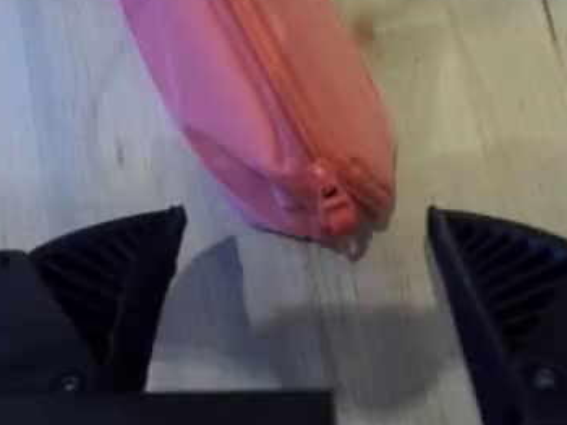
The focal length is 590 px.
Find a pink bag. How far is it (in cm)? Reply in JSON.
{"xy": [264, 85], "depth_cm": 19.8}
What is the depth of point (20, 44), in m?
0.29
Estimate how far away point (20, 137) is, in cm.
28.9
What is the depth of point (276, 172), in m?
0.20
